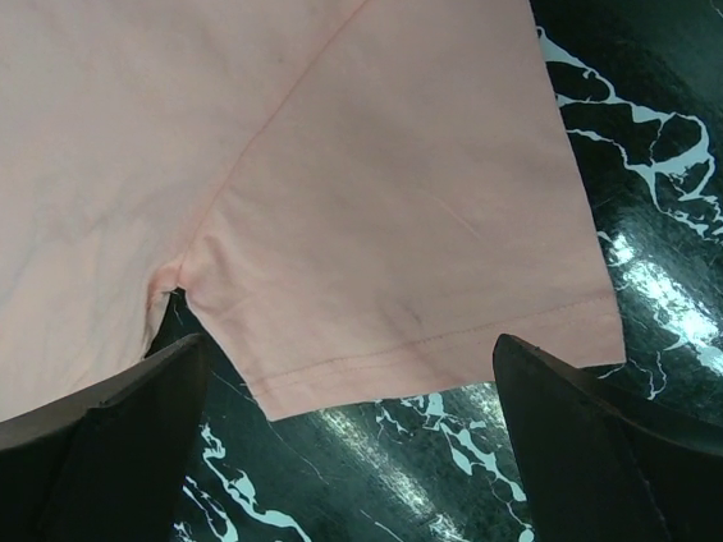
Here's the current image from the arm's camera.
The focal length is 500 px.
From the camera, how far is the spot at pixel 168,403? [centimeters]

roughly 12 centimeters

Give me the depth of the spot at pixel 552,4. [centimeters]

roughly 18 centimeters

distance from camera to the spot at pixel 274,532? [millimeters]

roughly 302 millimeters

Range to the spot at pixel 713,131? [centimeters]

roughly 17 centimeters

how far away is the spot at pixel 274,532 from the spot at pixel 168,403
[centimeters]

roughly 23 centimeters

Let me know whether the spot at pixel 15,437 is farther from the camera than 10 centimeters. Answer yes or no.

no

